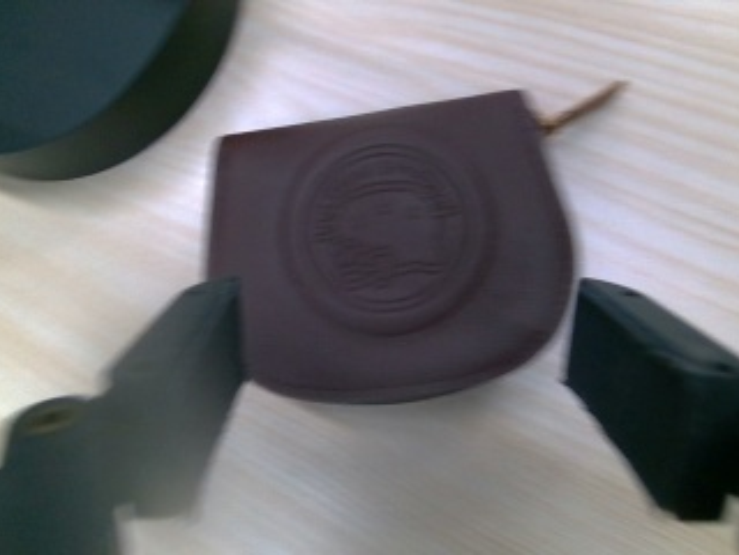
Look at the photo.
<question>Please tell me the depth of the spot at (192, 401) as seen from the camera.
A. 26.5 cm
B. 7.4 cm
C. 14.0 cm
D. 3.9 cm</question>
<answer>B.</answer>
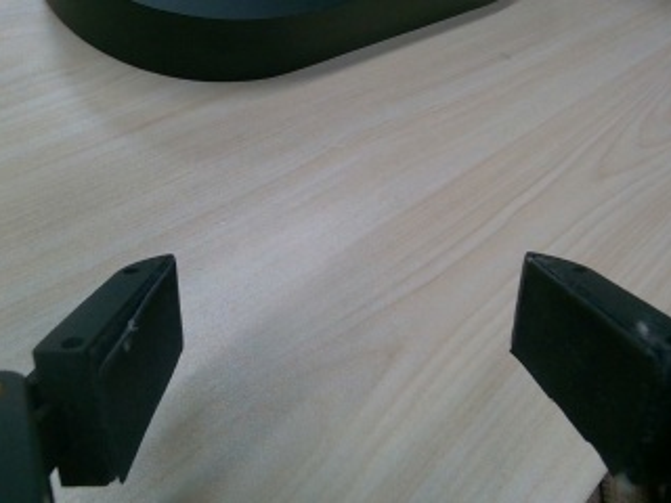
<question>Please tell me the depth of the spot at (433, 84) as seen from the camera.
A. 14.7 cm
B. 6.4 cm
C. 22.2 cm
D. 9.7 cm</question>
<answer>C.</answer>
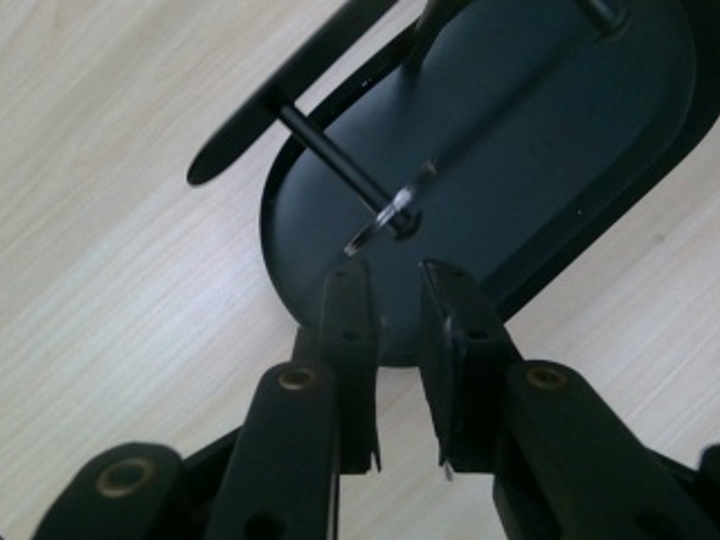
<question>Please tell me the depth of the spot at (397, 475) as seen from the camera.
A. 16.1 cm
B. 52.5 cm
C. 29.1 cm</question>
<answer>C.</answer>
